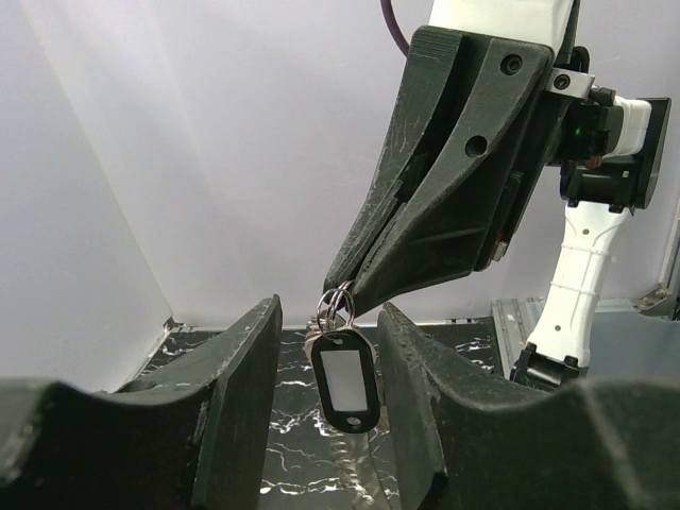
[request] How far apart, point to point, are point 565,105 and point 611,196 in m? Answer in a sentence.
[reply] From point 565,105 to point 611,196 it is 0.373 m.
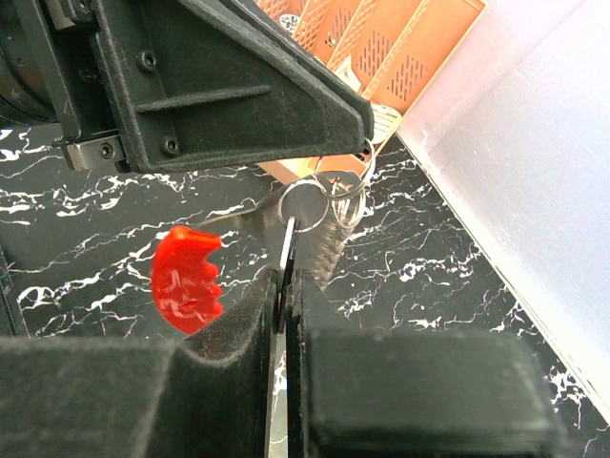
[request] How far apart, point to point, are point 388,251 and point 443,169 in m? Answer in a sentence.
[reply] From point 388,251 to point 443,169 it is 0.245 m.
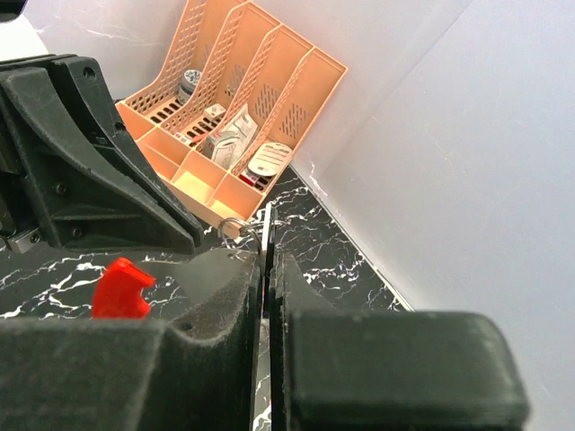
[request] How far apart, point to point, are point 487,174 and point 341,61 in m? Answer in a sentence.
[reply] From point 487,174 to point 341,61 it is 0.373 m.
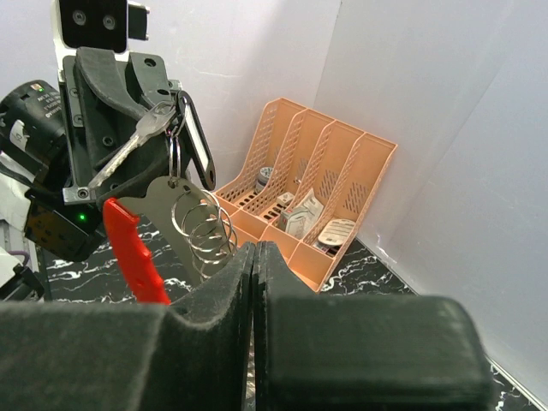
[request] How far apart, point to point, are point 95,270 and point 365,14 in m? Answer in a sentence.
[reply] From point 95,270 to point 365,14 it is 0.832 m.
